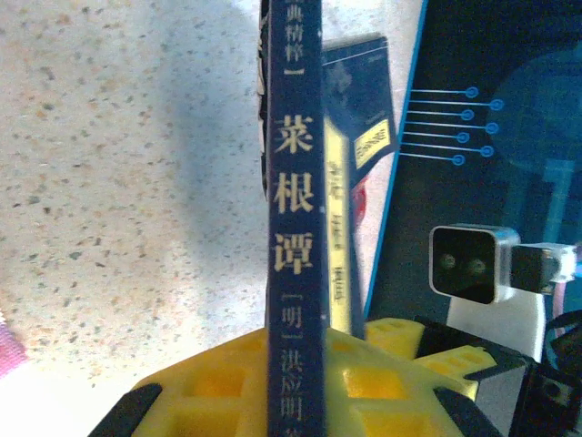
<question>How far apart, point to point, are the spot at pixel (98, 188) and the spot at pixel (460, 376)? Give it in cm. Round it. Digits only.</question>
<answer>16</answer>
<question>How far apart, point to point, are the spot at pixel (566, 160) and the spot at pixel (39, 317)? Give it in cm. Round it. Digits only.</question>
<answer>64</answer>
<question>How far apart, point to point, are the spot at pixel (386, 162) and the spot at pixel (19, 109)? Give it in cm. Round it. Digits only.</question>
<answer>47</answer>
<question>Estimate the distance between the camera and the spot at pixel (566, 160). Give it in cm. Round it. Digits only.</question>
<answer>51</answer>
